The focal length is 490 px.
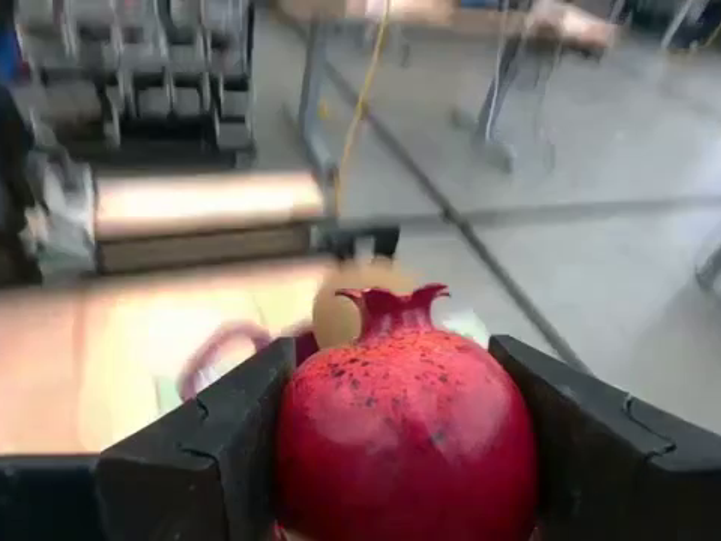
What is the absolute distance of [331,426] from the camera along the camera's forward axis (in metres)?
0.079

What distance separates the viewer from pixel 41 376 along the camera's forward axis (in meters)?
0.438

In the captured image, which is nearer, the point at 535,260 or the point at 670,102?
the point at 535,260

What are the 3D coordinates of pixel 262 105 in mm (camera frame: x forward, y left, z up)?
(2860, 579, 966)

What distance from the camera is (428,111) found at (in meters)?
3.218

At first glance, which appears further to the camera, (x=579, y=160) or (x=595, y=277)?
(x=579, y=160)

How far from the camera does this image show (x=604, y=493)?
6.7 cm

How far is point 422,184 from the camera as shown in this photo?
2.517 m

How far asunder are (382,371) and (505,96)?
3152mm

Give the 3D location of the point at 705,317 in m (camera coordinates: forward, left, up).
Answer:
(2.162, -1.499, -0.206)

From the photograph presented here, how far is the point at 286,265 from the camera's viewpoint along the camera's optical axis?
622 millimetres

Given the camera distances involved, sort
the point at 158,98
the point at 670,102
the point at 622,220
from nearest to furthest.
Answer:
the point at 158,98
the point at 622,220
the point at 670,102

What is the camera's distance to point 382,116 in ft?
9.912

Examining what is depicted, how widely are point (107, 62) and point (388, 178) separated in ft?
4.444

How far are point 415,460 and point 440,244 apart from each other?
211.2cm

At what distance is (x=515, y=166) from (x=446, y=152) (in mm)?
405

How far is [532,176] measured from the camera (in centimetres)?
278.1

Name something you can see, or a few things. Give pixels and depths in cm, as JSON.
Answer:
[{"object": "dark red pomegranate", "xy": [404, 429], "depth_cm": 7.7}]
